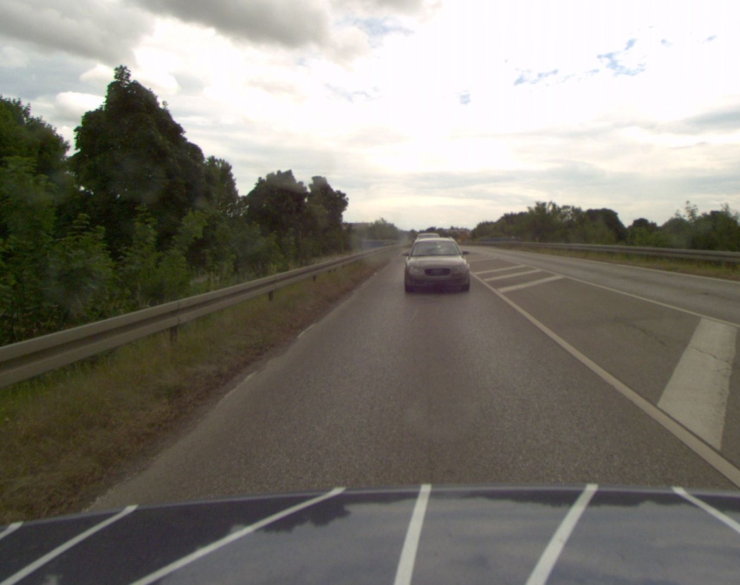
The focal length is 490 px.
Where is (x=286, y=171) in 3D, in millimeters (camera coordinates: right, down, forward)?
(-6428, -9906, 40066)

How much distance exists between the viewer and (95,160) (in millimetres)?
16455

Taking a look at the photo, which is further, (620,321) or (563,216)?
(563,216)

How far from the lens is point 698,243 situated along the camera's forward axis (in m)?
19.8

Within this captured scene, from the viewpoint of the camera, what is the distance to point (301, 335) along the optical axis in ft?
28.0

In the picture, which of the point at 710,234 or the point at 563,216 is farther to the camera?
the point at 563,216

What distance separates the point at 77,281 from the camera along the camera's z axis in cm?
743

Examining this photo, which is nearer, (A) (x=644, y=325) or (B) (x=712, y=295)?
(A) (x=644, y=325)

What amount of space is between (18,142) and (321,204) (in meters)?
26.6

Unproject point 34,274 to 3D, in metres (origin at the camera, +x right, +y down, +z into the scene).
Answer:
(-4.55, -0.30, 7.42)

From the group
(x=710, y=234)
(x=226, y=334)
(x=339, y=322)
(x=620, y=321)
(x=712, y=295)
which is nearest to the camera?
(x=226, y=334)

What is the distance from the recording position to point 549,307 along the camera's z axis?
34.0 ft

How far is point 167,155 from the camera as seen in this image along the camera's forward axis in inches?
666

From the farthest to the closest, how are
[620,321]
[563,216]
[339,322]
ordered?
[563,216] → [339,322] → [620,321]

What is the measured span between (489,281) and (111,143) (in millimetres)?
13017

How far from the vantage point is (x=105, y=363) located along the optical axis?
5.26m

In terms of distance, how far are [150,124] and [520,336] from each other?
14.5 meters

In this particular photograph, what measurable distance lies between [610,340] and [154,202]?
14728 mm

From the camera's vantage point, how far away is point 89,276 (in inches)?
330

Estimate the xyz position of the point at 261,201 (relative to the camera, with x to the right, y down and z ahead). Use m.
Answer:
(-8.19, -7.21, 39.17)

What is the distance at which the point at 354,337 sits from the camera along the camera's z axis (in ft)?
27.1

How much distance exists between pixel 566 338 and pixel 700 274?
34.5 feet

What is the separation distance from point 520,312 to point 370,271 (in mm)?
11360
